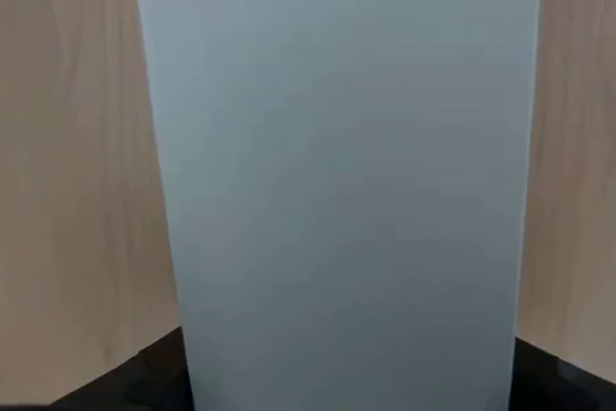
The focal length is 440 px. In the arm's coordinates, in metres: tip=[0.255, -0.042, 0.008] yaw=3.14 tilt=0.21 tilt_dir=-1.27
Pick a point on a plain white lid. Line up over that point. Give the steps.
Plain white lid: at (350, 231)
Going straight down, the gripper lands at: (335, 320)
Error right in the image ≈ 0.001 m
Error up in the image ≈ 0.027 m
Image right, in the arm's axes = (cos(yaw), sin(yaw)) = (cos(3.14), sin(3.14)) = (-1.000, 0.002)
Image up, in the arm's axes = (-sin(yaw), cos(yaw)) = (-0.002, -1.000)
Move = error right × image right + error up × image up = 0.001 × (-1.000, 0.002) + 0.027 × (-0.002, -1.000) = (-0.001, -0.027) m
Target = tip + move = (0.255, -0.042) + (-0.001, -0.027) = (0.254, -0.069) m
Distance to move = √((-0.001)² + (-0.027)²) = 0.027 m
Lined up before moving (within 0.02 m)? 0.027 ≥ 0.02, so no
